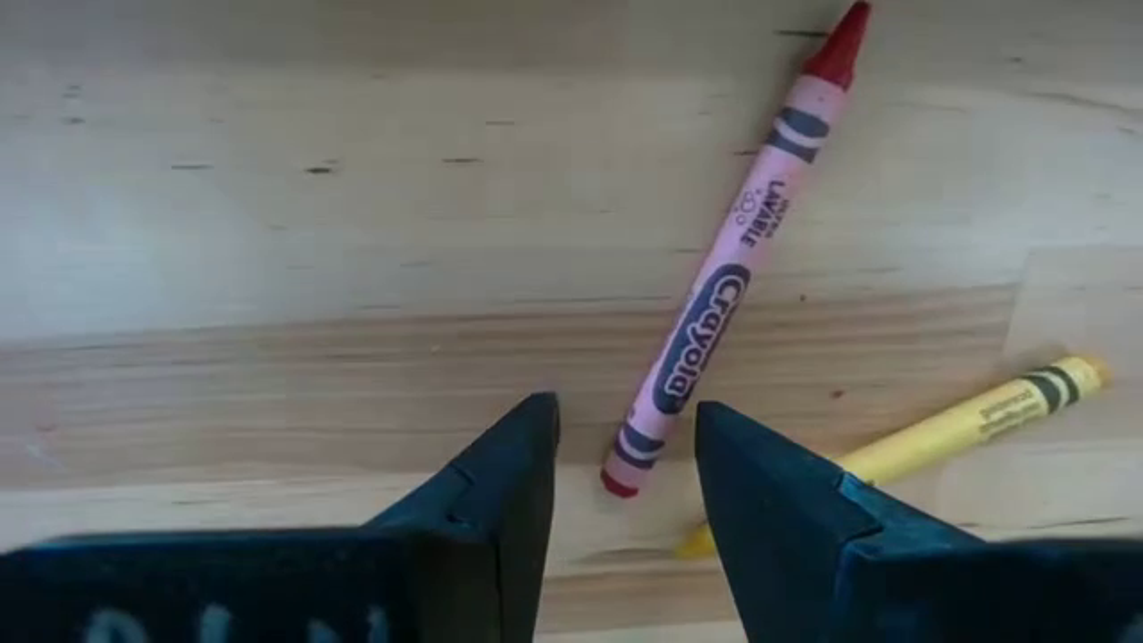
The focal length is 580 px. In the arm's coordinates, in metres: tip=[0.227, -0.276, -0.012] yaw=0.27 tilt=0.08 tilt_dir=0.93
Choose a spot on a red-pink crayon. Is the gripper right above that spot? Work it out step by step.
Red-pink crayon: at (815, 100)
Where the gripper would land: (637, 420)
Error right in the picture ~ 0.025 m
Error up in the picture ~ 0.056 m
Picture right, in the arm's axes = (cos(yaw), sin(yaw)) = (cos(0.27), sin(0.27)) = (0.964, 0.267)
Picture up, in the arm's axes = (-sin(yaw), cos(yaw)) = (-0.267, 0.964)
Move = error right * picture right + error up * picture up = 0.025 * (0.964, 0.267) + 0.056 * (-0.267, 0.964) = (0.009, 0.061) m
New position = tip + move = (0.227, -0.276) + (0.009, 0.061) = (0.236, -0.215) m
Length of the move = sqrt(0.009**2 + 0.061**2) = 0.062 m
Lined up (within 0.02 m)? 0.062 >= 0.02, so no
